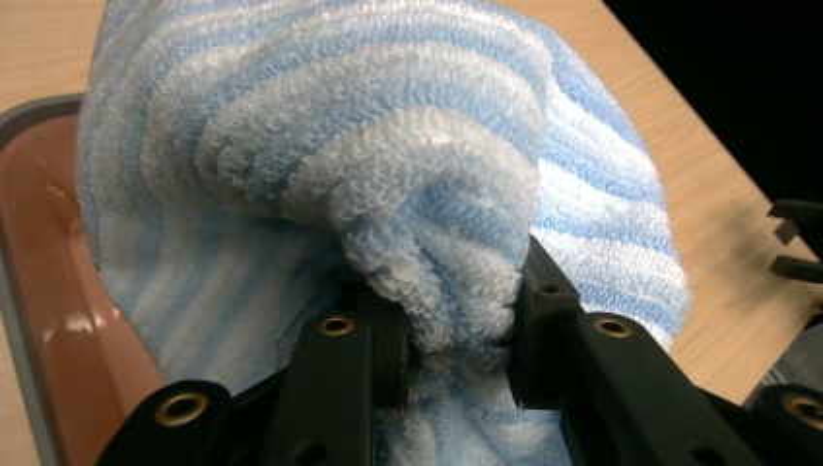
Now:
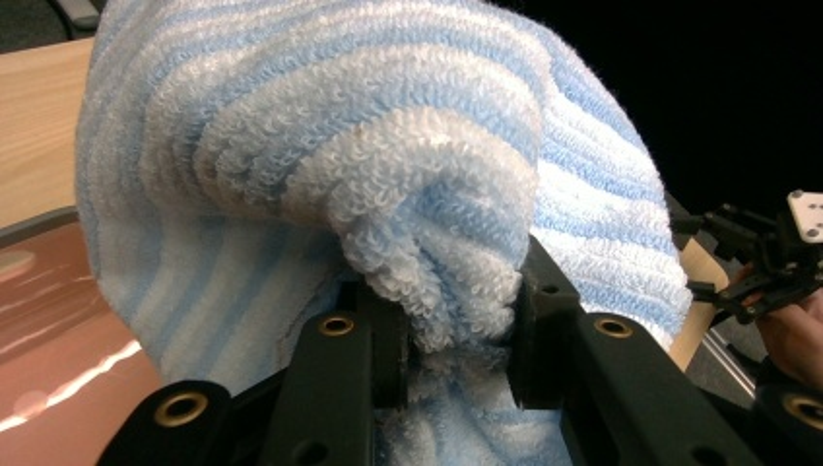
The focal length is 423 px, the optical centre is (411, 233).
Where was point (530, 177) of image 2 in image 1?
moved
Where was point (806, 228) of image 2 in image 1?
out of view
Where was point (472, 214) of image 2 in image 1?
moved
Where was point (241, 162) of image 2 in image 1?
moved
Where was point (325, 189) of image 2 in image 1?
moved
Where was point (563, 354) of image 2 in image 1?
on the gripper
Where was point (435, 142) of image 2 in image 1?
moved
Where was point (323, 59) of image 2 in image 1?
moved
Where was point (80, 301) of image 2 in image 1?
hidden
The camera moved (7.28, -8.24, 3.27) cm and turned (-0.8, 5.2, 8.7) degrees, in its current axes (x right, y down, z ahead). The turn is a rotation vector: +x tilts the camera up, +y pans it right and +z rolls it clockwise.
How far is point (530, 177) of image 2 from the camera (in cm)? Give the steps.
Match in image 1: it moved, so can't triangulate
Estimated depth ≈ 8.2 cm
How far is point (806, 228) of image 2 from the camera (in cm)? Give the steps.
Match in image 1: out of view, so can't triangulate
Estimated depth ≈ 36.2 cm
